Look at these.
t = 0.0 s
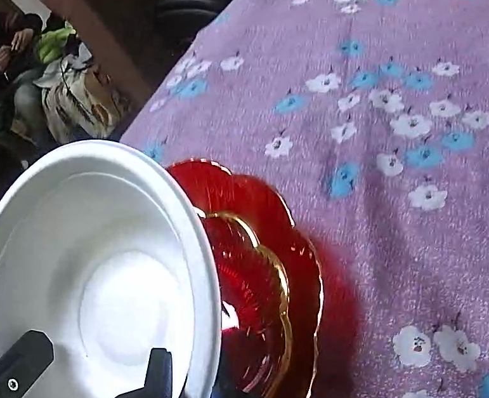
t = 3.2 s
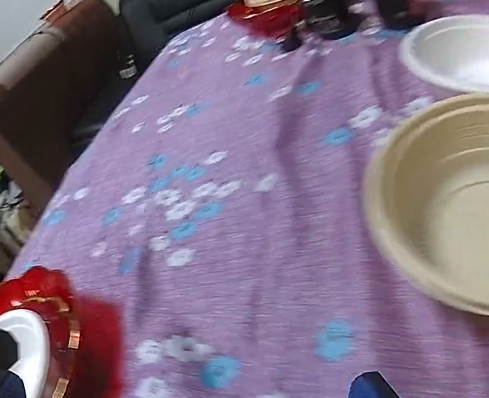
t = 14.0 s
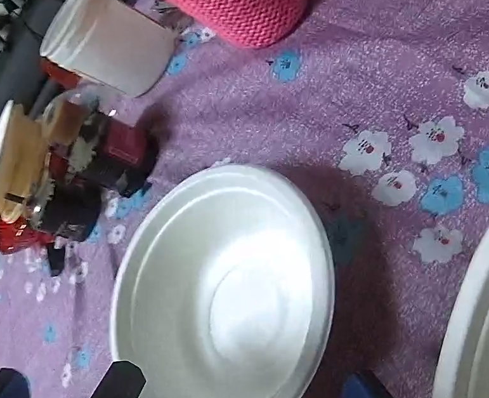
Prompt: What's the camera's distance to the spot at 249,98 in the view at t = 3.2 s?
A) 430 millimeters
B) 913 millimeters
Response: A

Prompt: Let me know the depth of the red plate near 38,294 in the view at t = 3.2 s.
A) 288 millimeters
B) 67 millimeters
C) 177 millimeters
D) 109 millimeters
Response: A

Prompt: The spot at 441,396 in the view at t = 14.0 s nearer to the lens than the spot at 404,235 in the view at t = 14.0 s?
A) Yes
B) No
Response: A

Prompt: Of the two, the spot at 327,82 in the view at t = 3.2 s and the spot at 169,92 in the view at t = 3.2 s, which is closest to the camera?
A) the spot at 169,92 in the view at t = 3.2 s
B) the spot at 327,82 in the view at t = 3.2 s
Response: B

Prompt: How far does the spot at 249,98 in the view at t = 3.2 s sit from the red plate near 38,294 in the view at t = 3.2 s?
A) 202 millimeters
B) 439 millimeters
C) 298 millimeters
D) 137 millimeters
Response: C

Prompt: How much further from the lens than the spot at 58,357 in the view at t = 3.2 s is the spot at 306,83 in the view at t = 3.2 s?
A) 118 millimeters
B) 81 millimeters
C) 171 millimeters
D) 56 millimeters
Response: C

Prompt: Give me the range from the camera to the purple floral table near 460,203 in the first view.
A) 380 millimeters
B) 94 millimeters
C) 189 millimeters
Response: C

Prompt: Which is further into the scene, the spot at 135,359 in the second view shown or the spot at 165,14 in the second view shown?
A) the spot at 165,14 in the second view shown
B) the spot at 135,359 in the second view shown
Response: A

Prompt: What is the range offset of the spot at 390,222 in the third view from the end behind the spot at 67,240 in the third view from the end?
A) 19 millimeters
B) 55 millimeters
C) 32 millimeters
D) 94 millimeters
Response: C

